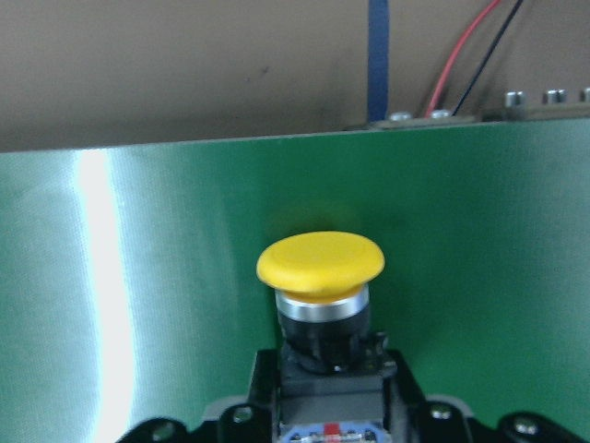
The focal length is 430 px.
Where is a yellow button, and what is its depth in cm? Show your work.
Location: (316, 267)
Opposite edges: (257, 267), (383, 267)
Apparent size = 383 - 257 = 126 px
Physical size ~ 4.2 cm
Distance = focal length * physical size / apparent size = 430 * 4.2 / 126 = 14.3 cm
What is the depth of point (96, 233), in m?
0.16
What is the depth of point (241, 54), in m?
0.21
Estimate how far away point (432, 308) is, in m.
0.16
